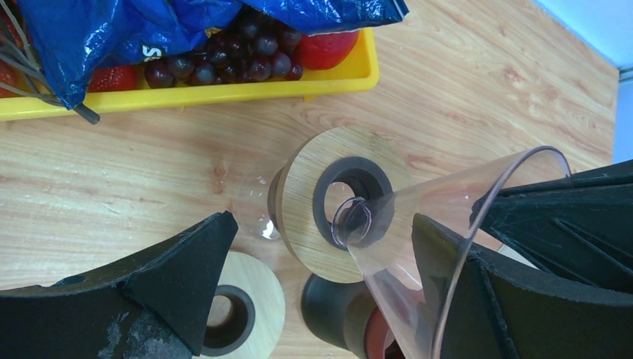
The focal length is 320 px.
Depth comparison between the cone at 433,224 and the point at 510,17: which is farther? -> the point at 510,17
Depth comparison between the point at 550,234 and the point at 98,260: which is farther? -> the point at 98,260
Depth comparison between the point at 328,74 and the point at 61,164: which is farther? -> the point at 328,74
Depth comparison between the point at 216,87 and the point at 60,28: which is farther? -> the point at 216,87
In three-dimensional space, how far apart are the point at 550,234 and the cone at 433,224? -> 7.2 centimeters
